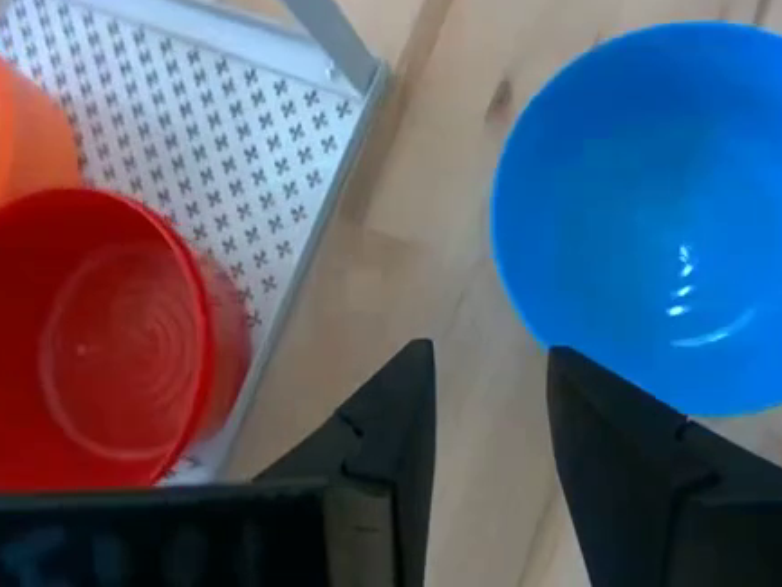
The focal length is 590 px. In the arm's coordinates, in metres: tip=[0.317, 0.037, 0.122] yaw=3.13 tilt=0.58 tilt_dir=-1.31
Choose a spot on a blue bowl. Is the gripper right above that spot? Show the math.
Blue bowl: pixel (705, 217)
Spot straight below the gripper: (525, 378)
Offset right in the image ≈ 0.067 m
Offset up in the image ≈ 0.058 m
Image right, in the arm's axes = (cos(yaw), sin(yaw)) = (cos(3.13), sin(3.13)) = (-1.000, 0.012)
Image up, in the arm's axes = (-sin(yaw), cos(yaw)) = (-0.012, -1.000)
Move = offset right * image right + offset up * image up = 0.067 * (-1.000, 0.012) + 0.058 * (-0.012, -1.000) = (-0.068, -0.057) m
Target = tip + move = (0.317, 0.037) + (-0.068, -0.057) = (0.249, -0.020) m
Length of the move = sqrt((-0.068)^2 + (-0.057)^2) = 0.089 m
Lined up (within 0.02 m)? 0.089 >= 0.02, so no
